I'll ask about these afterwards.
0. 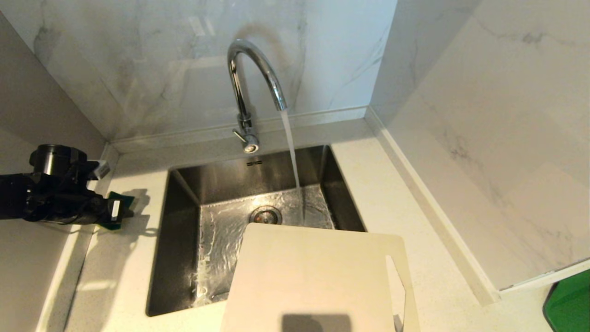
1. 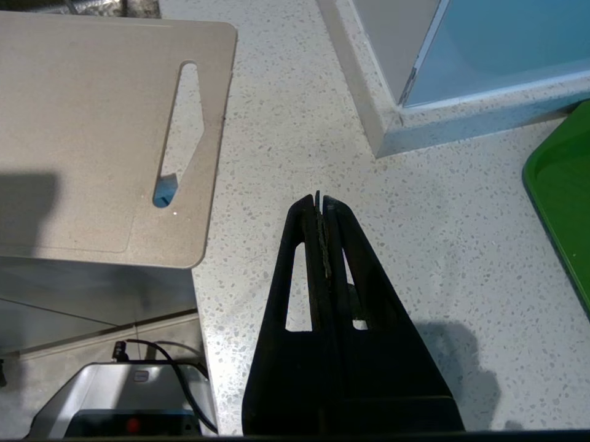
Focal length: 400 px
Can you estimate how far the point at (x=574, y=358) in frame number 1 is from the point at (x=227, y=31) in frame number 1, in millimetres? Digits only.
391

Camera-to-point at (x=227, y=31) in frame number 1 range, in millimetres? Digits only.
372

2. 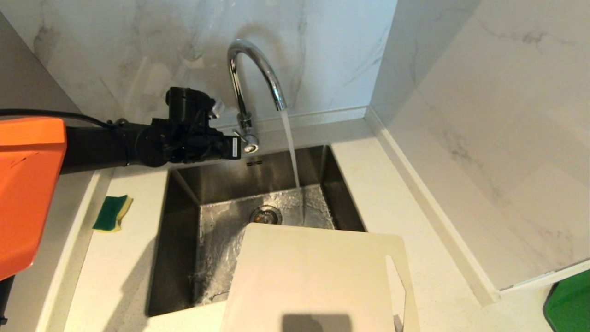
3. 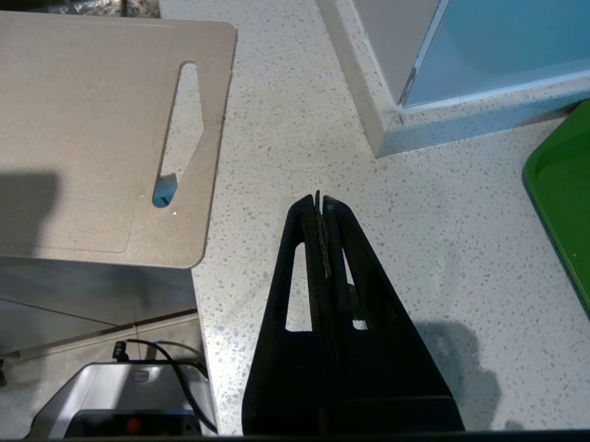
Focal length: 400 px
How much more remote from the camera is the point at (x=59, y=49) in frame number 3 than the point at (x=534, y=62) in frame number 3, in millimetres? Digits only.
94

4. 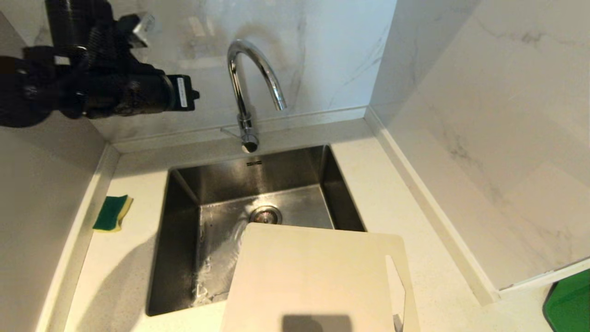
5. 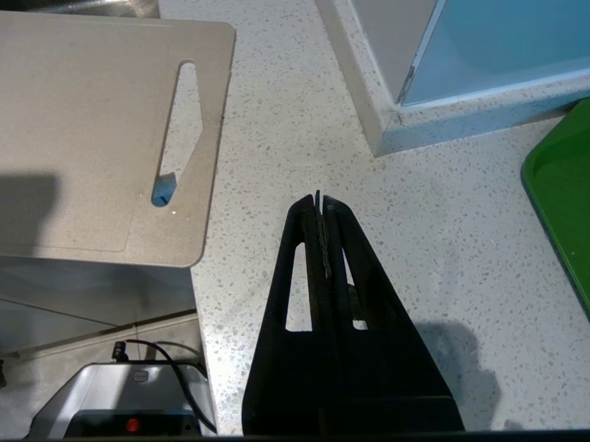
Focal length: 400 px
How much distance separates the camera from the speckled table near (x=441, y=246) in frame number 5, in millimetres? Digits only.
305

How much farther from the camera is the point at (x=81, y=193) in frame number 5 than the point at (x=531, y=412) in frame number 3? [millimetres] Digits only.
51

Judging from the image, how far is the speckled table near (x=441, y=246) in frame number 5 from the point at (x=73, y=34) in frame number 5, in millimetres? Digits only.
387

